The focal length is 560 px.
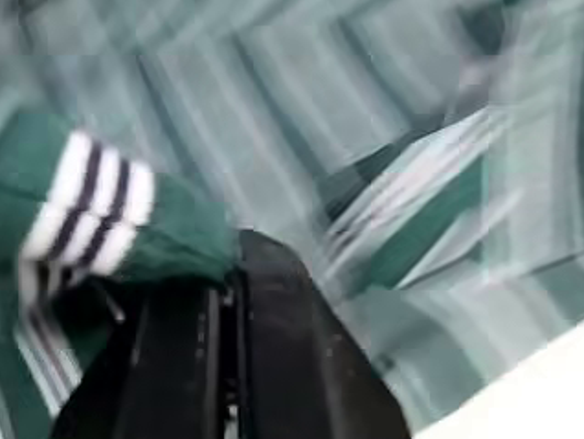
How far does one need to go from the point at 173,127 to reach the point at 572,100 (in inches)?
5.29

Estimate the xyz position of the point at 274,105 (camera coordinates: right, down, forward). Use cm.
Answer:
(-0.7, -4.3, 20.7)

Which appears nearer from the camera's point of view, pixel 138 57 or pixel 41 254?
pixel 41 254

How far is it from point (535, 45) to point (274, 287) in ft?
0.540

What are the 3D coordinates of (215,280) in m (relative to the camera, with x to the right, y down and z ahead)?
(-0.010, 0.008, 0.069)

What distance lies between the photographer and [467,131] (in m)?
0.179

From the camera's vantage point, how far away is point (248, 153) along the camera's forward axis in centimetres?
19.2

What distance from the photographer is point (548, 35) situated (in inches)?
7.67

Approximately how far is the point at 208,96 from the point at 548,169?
0.400 ft

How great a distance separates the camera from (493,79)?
0.617ft

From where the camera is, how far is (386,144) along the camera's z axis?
0.604 feet

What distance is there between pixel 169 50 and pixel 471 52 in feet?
0.398

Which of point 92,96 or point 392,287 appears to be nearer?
point 392,287

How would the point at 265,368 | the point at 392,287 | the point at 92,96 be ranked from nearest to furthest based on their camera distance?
the point at 265,368 < the point at 392,287 < the point at 92,96

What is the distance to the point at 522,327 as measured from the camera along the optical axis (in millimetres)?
155

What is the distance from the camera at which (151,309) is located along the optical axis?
0.222 feet

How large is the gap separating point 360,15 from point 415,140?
0.248 feet

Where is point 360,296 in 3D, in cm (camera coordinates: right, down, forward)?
(1.8, 2.0, 15.1)

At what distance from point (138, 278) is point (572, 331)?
0.131m

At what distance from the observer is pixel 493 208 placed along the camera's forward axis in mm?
166

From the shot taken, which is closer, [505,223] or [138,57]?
[505,223]

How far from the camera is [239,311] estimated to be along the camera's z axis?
0.218 ft

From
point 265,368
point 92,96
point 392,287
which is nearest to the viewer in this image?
point 265,368
